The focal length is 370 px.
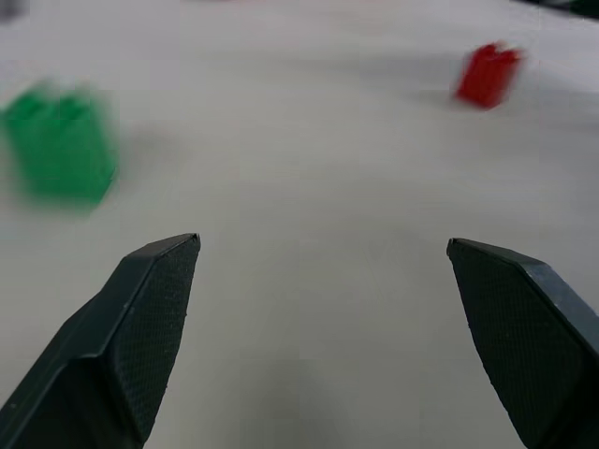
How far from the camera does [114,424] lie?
0.201 ft

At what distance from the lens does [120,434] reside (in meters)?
0.062

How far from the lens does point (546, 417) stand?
0.208 ft

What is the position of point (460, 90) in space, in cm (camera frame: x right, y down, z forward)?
(13.4, -11.3, 30.3)

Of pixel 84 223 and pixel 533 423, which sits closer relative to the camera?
pixel 533 423

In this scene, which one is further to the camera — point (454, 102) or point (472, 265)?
point (454, 102)

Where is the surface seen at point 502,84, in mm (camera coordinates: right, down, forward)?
(159, -112, 287)

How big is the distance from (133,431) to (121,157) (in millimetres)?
168

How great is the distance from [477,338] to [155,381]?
0.071 meters

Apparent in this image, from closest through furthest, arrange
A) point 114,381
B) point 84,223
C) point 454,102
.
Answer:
1. point 114,381
2. point 84,223
3. point 454,102

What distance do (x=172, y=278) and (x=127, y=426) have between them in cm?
2.9

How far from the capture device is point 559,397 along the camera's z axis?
0.061 metres

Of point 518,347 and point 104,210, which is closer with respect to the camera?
point 518,347

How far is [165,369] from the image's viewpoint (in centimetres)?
7.6

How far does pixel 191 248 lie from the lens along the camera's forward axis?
9.2cm

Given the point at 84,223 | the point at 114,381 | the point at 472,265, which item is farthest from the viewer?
the point at 84,223

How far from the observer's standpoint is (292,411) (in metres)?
0.100

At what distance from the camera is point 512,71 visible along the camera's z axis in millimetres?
286

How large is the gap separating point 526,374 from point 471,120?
0.803 ft

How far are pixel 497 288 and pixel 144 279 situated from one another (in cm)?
7.2

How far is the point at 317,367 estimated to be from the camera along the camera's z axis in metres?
0.114

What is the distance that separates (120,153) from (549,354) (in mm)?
208

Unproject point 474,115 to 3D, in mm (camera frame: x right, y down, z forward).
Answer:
(134, -85, 279)
